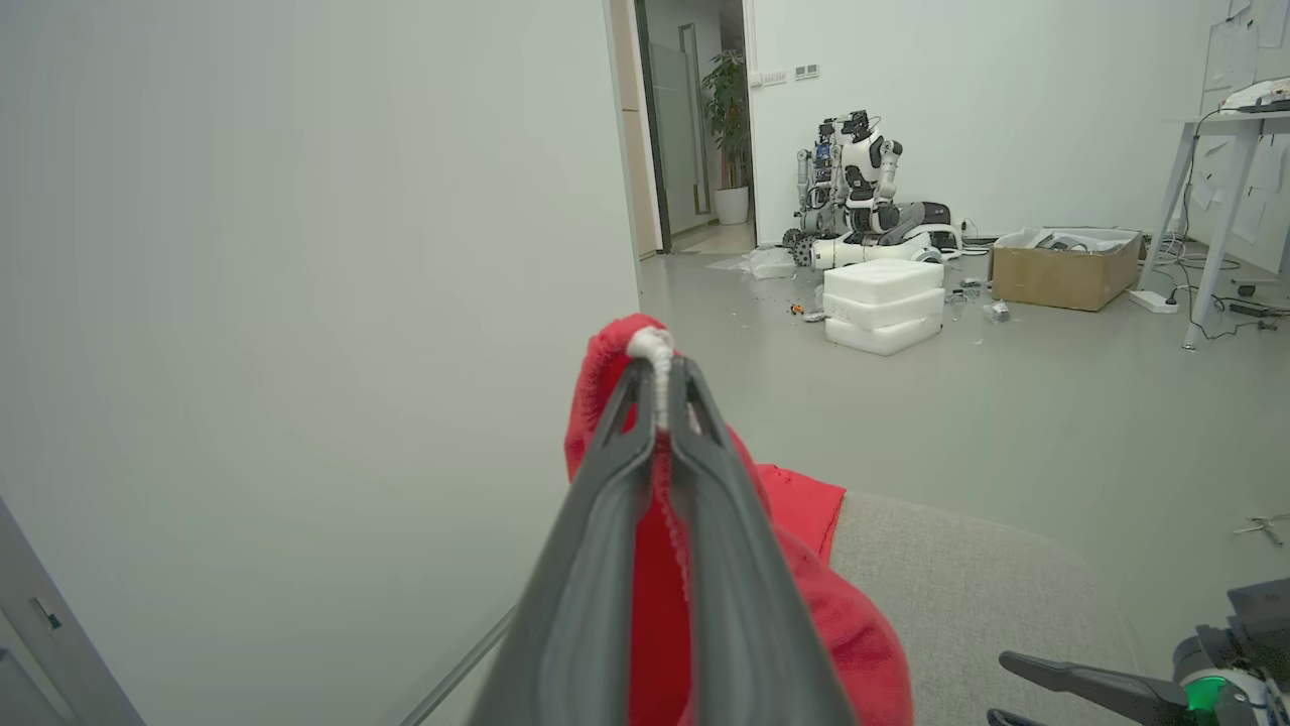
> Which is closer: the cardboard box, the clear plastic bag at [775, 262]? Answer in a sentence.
The cardboard box is nearer the lens.
